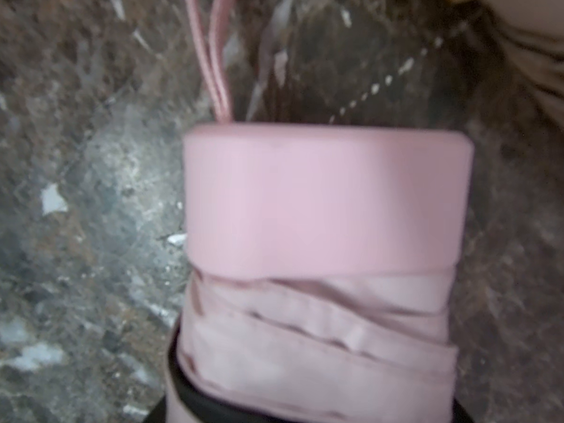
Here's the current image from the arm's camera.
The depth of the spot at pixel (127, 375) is 97 millimetres.
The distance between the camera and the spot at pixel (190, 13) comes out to 70 millimetres.
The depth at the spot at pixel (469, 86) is 73 millimetres.
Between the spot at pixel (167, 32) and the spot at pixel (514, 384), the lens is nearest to the spot at pixel (167, 32).
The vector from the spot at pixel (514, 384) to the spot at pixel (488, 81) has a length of 86 millimetres.
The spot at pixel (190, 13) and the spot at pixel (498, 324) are 111 millimetres apart.
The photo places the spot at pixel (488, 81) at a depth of 72 millimetres.
